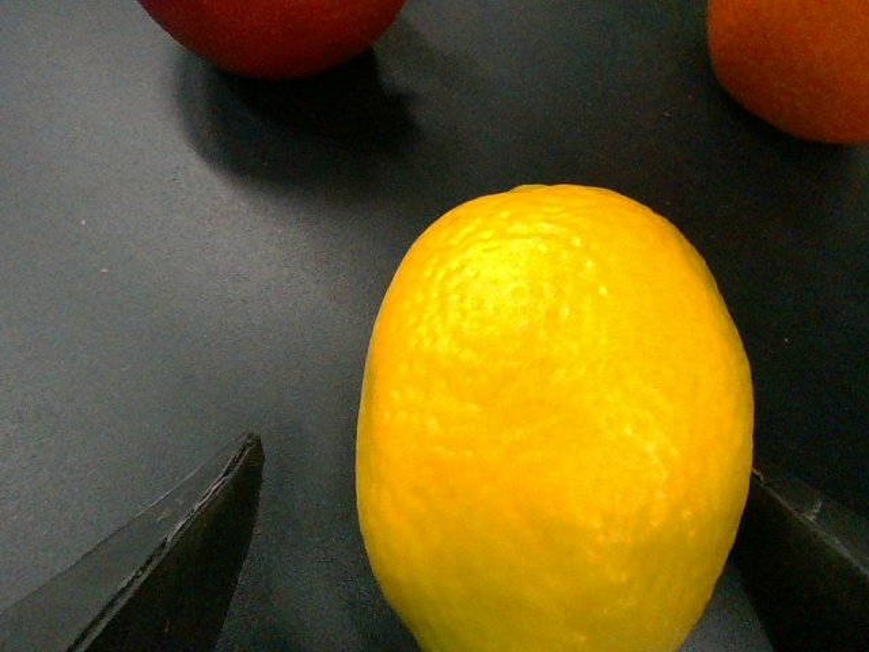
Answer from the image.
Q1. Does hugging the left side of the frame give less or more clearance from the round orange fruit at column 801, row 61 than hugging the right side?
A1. More

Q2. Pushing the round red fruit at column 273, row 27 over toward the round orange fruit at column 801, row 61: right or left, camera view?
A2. Right

